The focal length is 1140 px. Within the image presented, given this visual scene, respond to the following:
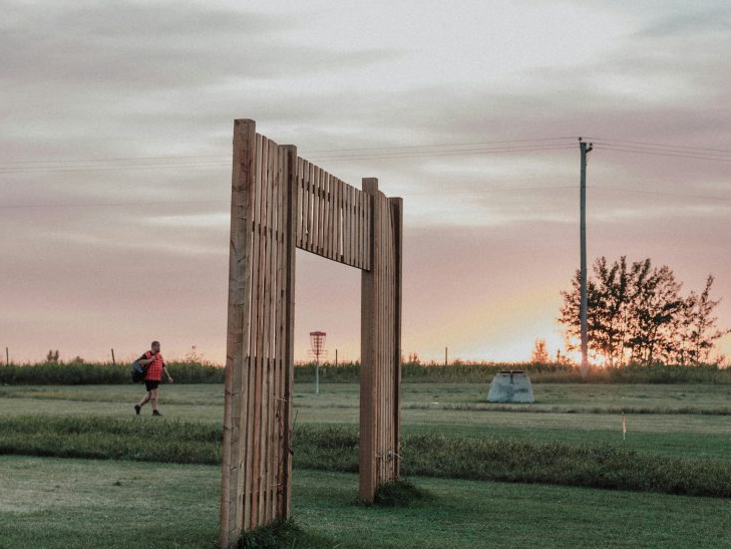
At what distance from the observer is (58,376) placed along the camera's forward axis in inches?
2164

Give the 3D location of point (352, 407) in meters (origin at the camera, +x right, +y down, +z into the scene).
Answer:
(-0.38, 3.96, 33.99)

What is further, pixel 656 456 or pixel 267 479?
pixel 656 456

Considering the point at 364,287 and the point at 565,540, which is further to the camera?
the point at 364,287

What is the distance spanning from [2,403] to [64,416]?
11.7 metres

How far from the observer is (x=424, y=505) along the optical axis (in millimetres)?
13111

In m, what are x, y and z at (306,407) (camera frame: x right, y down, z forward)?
(-1.73, 3.92, 33.68)

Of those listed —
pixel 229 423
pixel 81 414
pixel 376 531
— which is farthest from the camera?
pixel 81 414

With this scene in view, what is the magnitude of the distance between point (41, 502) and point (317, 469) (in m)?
5.28

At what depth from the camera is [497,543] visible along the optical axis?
10.8 meters

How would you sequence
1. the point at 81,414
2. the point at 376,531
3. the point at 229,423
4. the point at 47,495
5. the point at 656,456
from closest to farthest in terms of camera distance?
the point at 229,423 < the point at 376,531 < the point at 47,495 < the point at 656,456 < the point at 81,414

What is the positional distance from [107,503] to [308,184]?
4491 mm

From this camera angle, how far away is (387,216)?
14.0 metres

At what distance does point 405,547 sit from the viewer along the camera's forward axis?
406 inches

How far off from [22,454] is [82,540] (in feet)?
31.5

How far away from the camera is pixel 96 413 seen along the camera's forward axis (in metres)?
30.4

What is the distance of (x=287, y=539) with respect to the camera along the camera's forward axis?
32.8 ft

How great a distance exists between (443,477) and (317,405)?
18346 mm

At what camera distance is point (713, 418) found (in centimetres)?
3021

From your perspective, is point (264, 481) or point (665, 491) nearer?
point (264, 481)

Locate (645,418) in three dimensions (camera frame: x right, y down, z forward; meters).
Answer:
(7.49, 3.84, 30.30)

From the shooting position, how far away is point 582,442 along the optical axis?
2082 centimetres

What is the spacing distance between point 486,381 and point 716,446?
32.2 m
